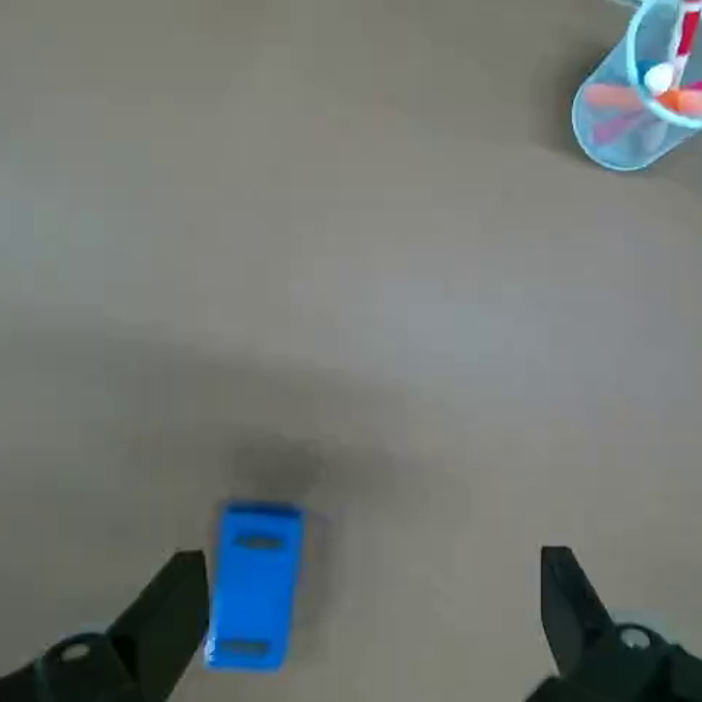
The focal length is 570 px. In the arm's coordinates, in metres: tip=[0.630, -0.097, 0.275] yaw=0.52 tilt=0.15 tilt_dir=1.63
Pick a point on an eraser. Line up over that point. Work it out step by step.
Eraser: pixel (258, 584)
Where the gripper would land: (375, 433)
Error right in the picture ≈ -0.080 m
Error up in the picture ≈ -0.097 m
Picture right, in the arm's axes = (cos(yaw), sin(yaw)) = (cos(0.52), sin(0.52)) = (0.868, 0.497)
Picture up, in the arm's axes = (-sin(yaw), cos(yaw)) = (-0.497, 0.868)
Move = error right · picture right + error up · picture up = -0.080 · (0.868, 0.497) + (-0.097) · (-0.497, 0.868) = (-0.021, -0.124) m
New position = tip + move = (0.630, -0.097) + (-0.021, -0.124) = (0.609, -0.221) m
Distance to move = √((-0.021)² + (-0.124)²) = 0.126 m
Lined up before the move (within 0.02 m)? 0.126 ≥ 0.02, so no
